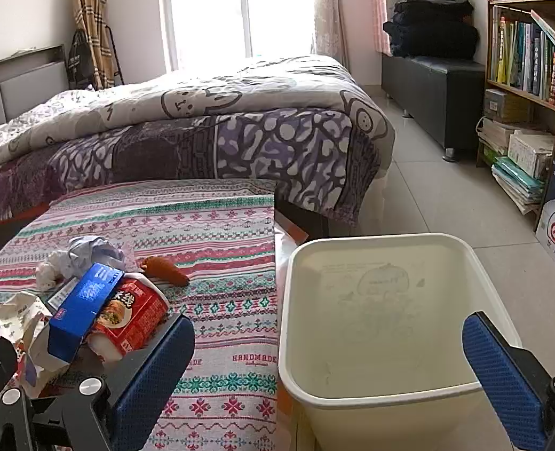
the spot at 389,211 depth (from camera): 940 millimetres
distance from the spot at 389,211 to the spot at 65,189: 920 millimetres
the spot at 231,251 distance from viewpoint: 418 millimetres
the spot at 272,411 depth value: 243 millimetres
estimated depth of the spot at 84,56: 2051 millimetres
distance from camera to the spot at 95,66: 2163 millimetres
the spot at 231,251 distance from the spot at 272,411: 219 millimetres
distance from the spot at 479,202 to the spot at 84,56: 2809 millimetres
